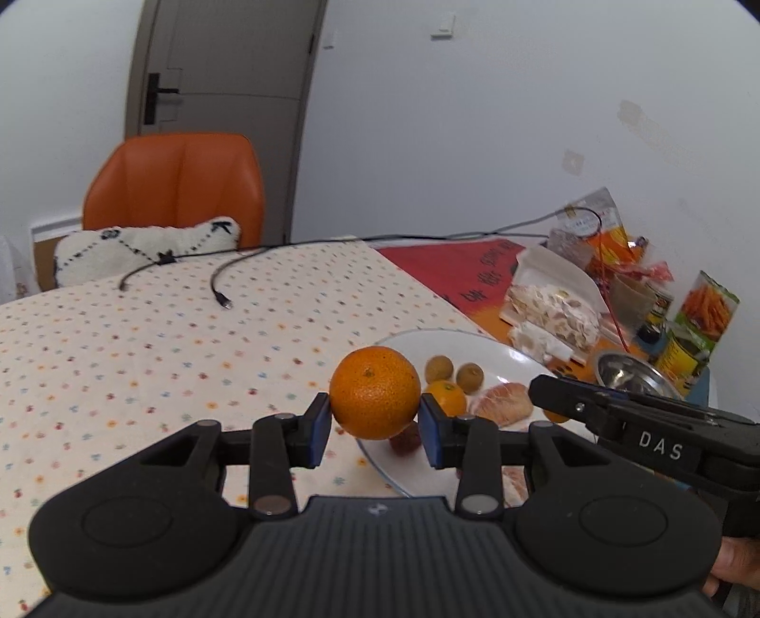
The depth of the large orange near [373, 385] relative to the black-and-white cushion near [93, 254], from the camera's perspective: closer.
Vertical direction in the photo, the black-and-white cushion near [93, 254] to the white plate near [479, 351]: down.
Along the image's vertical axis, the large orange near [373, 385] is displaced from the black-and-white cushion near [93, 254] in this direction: down.
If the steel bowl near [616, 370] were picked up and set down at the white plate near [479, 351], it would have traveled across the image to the left.
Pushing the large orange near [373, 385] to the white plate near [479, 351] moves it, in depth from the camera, farther
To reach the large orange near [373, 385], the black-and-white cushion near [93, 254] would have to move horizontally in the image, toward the right.
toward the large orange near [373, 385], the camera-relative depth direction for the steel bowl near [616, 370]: closer
